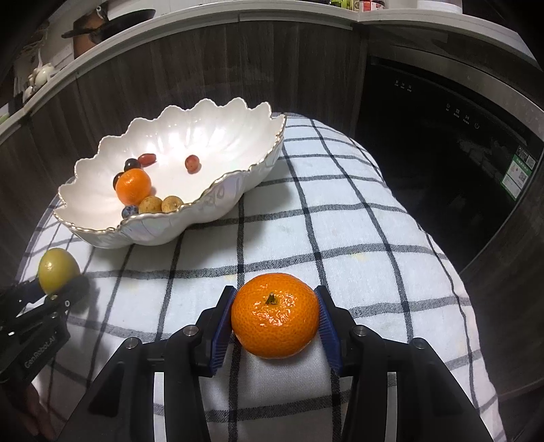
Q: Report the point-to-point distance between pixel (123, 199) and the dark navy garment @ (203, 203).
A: Can't see any dark navy garment
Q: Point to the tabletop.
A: (340, 238)
